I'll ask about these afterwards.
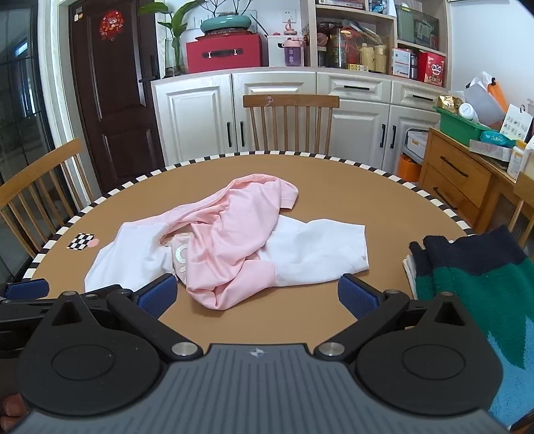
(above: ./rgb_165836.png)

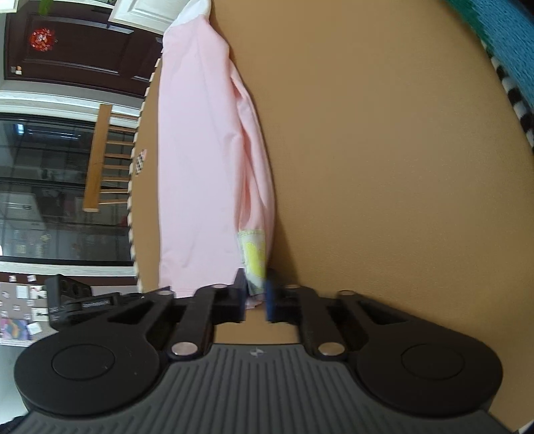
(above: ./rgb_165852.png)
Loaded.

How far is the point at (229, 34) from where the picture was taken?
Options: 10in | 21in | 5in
10in
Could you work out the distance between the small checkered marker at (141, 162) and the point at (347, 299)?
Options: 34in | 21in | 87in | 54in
21in
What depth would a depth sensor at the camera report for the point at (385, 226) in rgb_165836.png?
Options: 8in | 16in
16in
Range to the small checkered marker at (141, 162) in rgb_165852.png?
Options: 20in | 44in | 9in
20in
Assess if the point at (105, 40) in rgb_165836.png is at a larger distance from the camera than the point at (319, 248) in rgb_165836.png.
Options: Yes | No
Yes
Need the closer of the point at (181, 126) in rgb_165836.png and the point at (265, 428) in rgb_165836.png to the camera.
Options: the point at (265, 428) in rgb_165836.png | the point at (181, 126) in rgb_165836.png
the point at (265, 428) in rgb_165836.png
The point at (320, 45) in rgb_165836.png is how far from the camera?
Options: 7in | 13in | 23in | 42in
42in
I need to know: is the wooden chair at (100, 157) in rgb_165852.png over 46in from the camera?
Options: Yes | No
No
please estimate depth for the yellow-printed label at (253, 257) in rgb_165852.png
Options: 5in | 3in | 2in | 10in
5in
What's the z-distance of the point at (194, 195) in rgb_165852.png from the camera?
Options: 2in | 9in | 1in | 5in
9in
